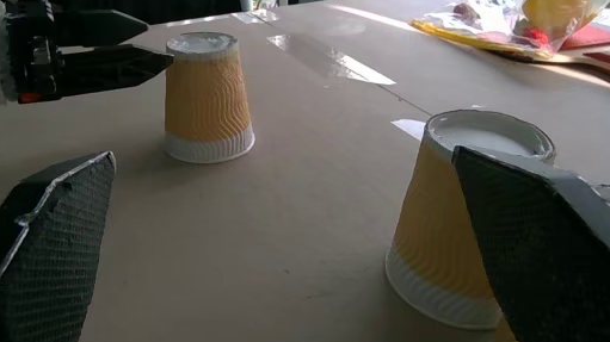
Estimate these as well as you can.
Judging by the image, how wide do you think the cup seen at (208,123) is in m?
about 0.060 m
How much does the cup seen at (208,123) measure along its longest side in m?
about 0.099 m
